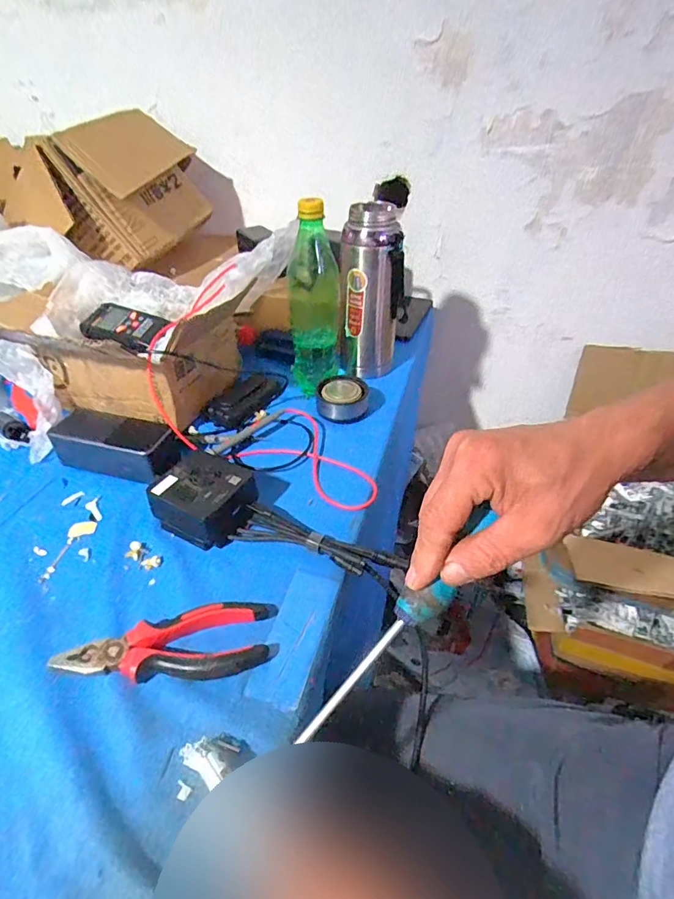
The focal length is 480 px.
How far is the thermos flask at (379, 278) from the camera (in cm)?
65.2
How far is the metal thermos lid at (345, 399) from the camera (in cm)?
61.6
